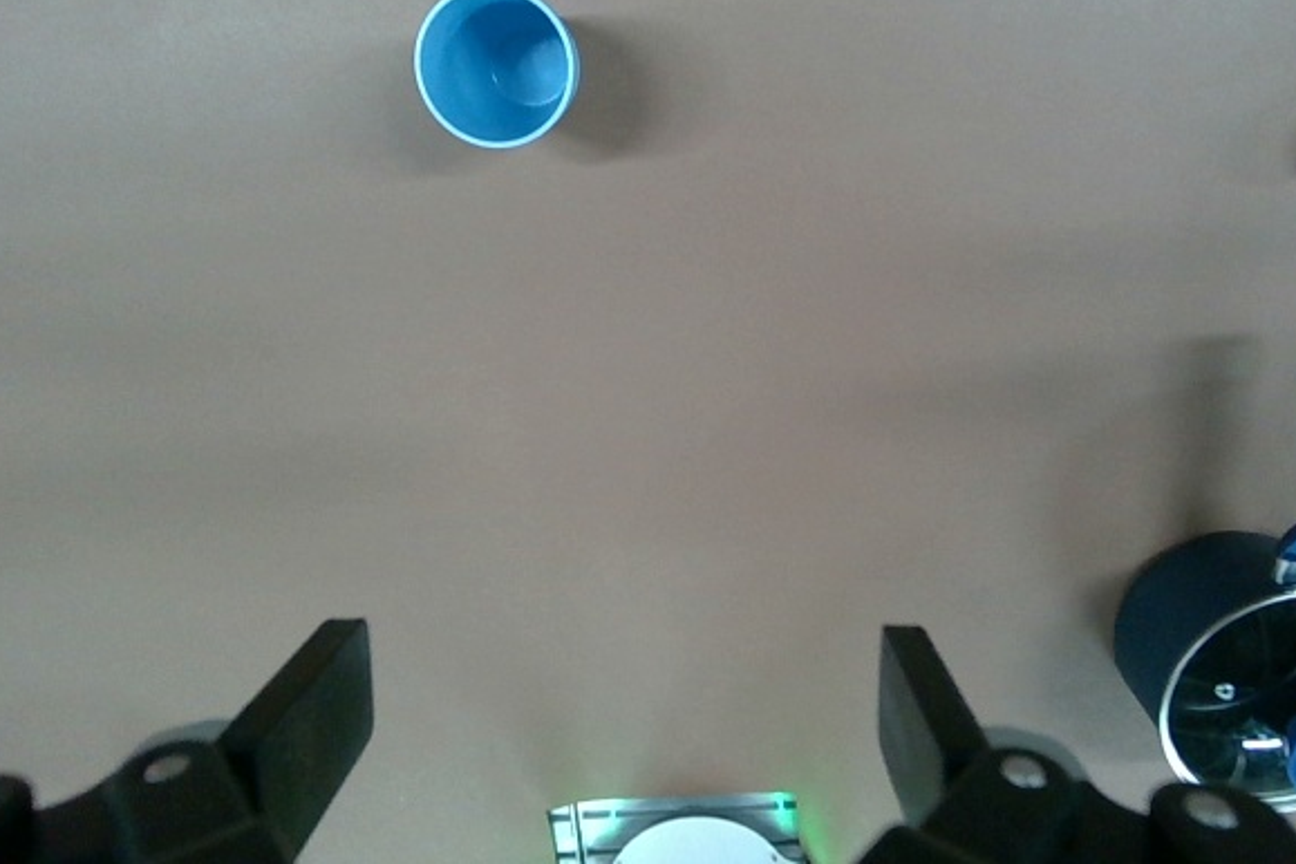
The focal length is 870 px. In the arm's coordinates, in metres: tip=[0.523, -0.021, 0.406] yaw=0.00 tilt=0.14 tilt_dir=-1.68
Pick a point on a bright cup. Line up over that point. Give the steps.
Bright cup: at (498, 59)
Going straight down, the gripper lands at: (676, 260)
Error right in the image: about -0.105 m
Error up in the image: about 0.126 m
Image right, in the arm's axes = (cos(yaw), sin(yaw)) = (cos(0.00), sin(0.00)) = (1.000, 0.000)
Image up, in the arm's axes = (-sin(yaw), cos(yaw)) = (0.000, 1.000)
Move = error right * image right + error up * image up = -0.105 * (1.000, 0.000) + 0.126 * (0.000, 1.000) = (-0.105, 0.126) m
Target = tip + move = (0.523, -0.021) + (-0.105, 0.126) = (0.418, 0.105) m
Distance to move = sqrt((-0.105)^2 + 0.126^2) = 0.164 m
Already lined up (within 0.02 m)? 0.164 >= 0.02, so no
